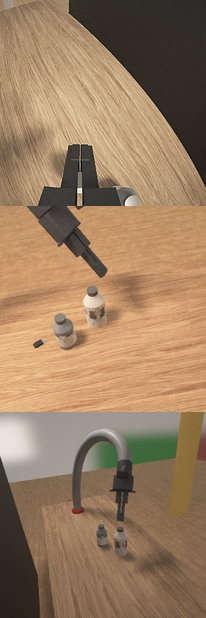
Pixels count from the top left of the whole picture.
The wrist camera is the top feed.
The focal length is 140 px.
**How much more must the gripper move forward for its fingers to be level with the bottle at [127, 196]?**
2.5 cm ahead.

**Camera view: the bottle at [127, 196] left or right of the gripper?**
Easy: right.

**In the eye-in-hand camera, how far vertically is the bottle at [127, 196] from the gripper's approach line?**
Nudge it 12.5 cm down.

